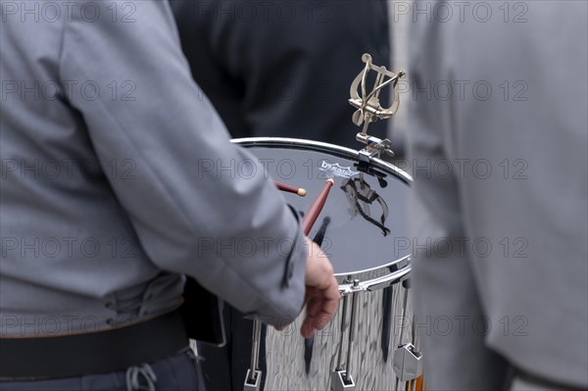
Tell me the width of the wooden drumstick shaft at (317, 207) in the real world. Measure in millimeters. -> Best guess: 16 mm.
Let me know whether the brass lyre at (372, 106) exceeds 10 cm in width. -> No.
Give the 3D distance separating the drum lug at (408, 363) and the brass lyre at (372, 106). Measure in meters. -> Close to 0.359 m.
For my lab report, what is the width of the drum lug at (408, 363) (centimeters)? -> About 3.6 cm, judging by the image.
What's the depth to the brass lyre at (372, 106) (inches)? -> The depth is 96.6 in.
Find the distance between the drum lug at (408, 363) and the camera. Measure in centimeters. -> Estimated at 234.0 cm.
